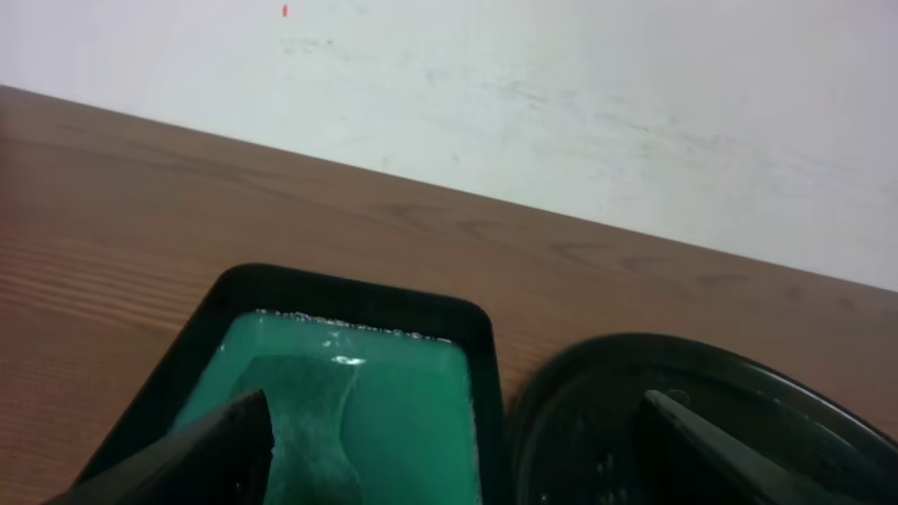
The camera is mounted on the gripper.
[INFO] the soapy green tray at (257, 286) left-right relation to gripper: left
[INFO] the soapy green tray along-axis offset from the fingertips (centimeters): 20
